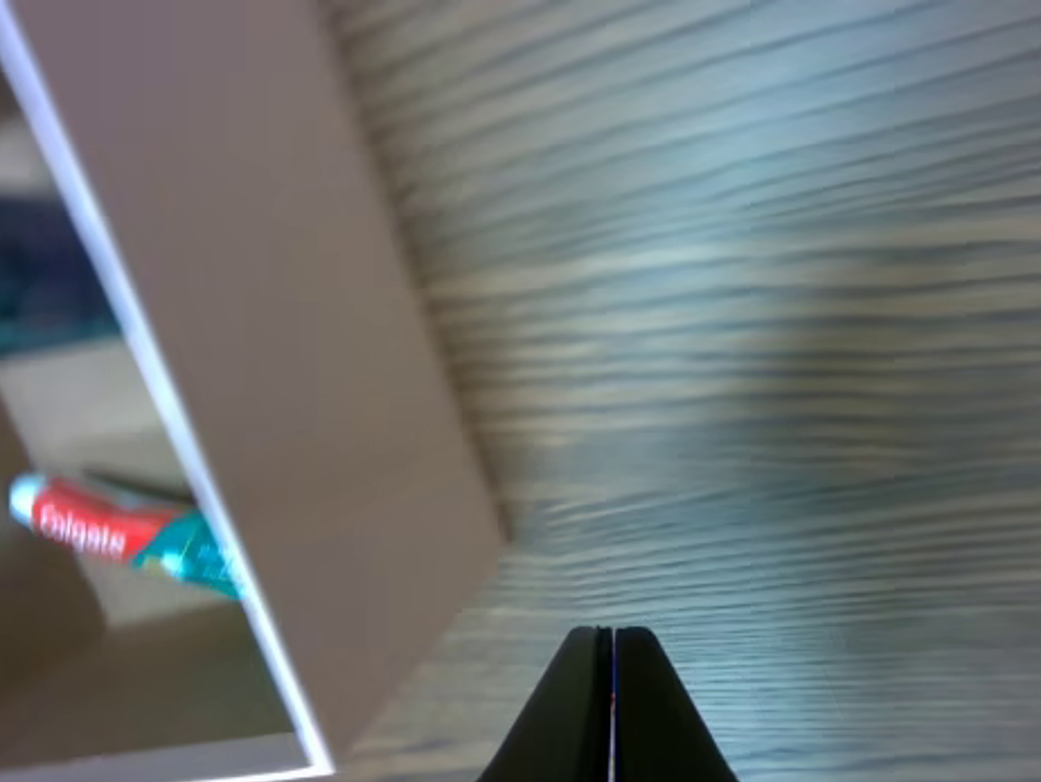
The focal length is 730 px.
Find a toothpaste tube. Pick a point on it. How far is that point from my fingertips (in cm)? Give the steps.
Where the fingertips would meet: at (597, 670), depth ≈ 9.5 cm
Toothpaste tube: at (122, 528), depth ≈ 24.0 cm
Forward = object depth - fingertip depth = 24.0 - 9.5 = 14.5 cm
Right of the fingertips ≈ -15.7 cm
Down from the fingertips ≈ 0.7 cm
Straight-line distance = √(forward² + right² + down²) = √(14.5² + (-15.7)² + 0.7²) = 21.4 cm
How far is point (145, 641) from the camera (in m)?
0.27
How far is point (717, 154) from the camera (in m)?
0.20
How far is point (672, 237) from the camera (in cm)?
20.5
